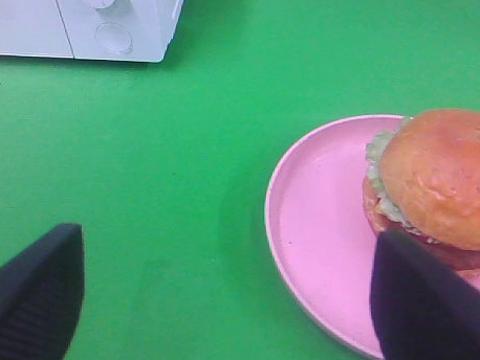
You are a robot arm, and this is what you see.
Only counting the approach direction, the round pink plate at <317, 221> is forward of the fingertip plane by 25.3 cm.
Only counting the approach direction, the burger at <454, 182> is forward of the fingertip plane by 15.3 cm.
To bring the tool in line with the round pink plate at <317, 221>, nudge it right.
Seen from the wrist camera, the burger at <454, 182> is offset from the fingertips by 12.3 cm to the right.
